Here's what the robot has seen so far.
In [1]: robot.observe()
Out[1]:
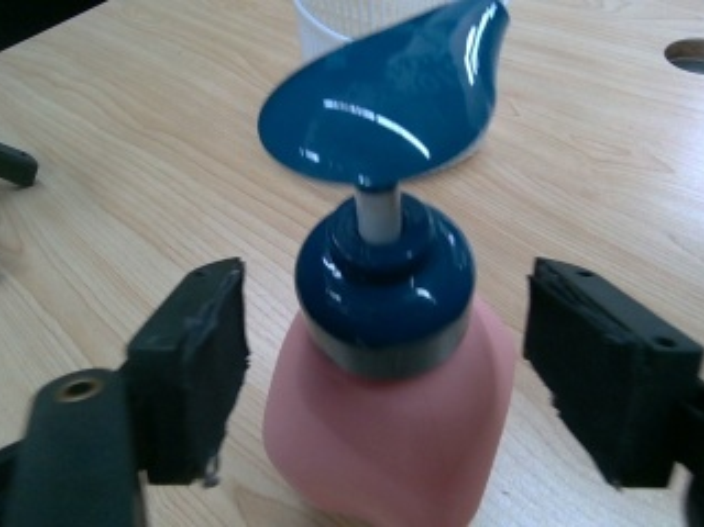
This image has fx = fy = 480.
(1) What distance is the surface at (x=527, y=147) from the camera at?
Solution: 0.303 metres
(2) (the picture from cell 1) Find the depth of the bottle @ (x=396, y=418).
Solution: 0.117 metres
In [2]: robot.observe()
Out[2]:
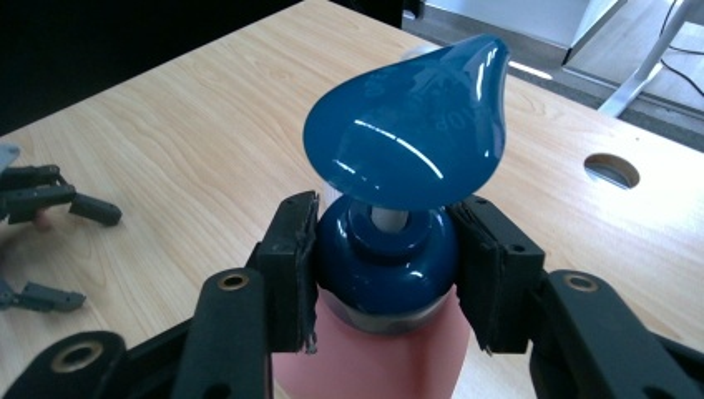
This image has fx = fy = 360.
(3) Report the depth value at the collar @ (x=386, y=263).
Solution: 0.081 metres
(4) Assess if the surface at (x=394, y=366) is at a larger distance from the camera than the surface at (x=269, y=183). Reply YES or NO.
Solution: NO
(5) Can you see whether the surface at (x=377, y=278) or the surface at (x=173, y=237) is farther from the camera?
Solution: the surface at (x=173, y=237)
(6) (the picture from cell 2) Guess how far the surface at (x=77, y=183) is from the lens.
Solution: 0.387 metres
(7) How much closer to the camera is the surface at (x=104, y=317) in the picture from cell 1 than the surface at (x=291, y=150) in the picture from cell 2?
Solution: 0.143 metres
